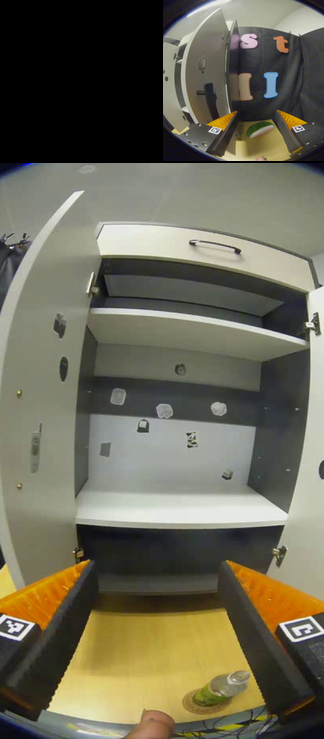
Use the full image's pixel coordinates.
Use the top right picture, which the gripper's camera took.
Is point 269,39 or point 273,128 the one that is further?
point 269,39

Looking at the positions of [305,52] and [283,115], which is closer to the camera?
[283,115]

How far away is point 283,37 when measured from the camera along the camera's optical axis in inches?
26.01

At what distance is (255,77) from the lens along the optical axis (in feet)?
2.338

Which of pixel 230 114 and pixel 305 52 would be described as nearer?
pixel 230 114

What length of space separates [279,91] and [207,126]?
0.808 meters

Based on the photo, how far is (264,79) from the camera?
0.716 metres

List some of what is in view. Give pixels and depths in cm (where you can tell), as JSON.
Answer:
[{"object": "watermelon slice toy", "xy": [260, 129], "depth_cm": 45.1}, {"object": "wooden table", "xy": [264, 145]}]

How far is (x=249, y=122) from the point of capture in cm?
72.4

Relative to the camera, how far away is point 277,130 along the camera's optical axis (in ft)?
1.573

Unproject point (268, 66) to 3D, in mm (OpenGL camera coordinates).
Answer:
(258, 168, -702)

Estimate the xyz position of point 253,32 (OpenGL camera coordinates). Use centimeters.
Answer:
(8.8, 65.0, -66.7)

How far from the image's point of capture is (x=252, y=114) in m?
0.751

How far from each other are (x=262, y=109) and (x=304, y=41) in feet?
3.848

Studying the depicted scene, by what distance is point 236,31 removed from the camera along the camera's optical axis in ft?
1.465

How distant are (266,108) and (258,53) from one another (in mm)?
706

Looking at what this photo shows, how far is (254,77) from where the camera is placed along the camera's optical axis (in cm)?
71.2

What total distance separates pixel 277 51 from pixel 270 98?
61.0cm
